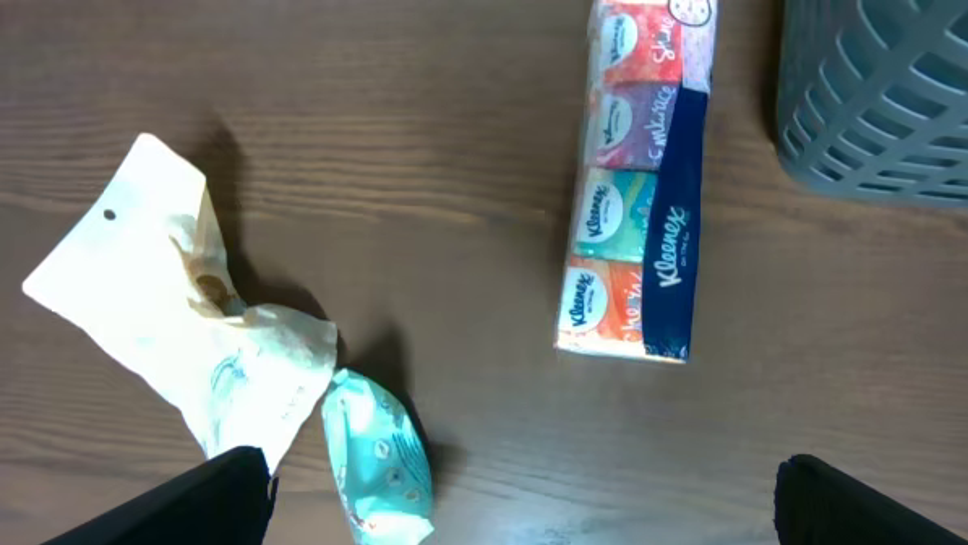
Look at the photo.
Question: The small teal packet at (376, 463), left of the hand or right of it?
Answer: Left, judging by the image.

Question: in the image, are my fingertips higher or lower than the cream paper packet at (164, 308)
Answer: In the image, the fingertips appear lower than the cream paper packet at (164, 308).

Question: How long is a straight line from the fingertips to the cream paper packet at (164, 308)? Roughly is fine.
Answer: It's 35 centimetres.

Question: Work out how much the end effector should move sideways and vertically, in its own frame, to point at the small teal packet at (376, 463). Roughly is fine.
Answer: To line the gripper up with the small teal packet at (376, 463) in its own frame, it should move 9 centimetres to the left and 16 centimetres down.

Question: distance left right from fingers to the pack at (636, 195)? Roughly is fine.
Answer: Around 6 centimetres to the right.

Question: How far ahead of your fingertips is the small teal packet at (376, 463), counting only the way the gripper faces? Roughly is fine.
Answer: It's 17 centimetres.

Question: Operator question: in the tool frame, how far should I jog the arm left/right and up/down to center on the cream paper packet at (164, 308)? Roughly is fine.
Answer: Move 24 centimetres to the left and 9 centimetres down.

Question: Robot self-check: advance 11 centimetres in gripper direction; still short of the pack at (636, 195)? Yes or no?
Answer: Yes

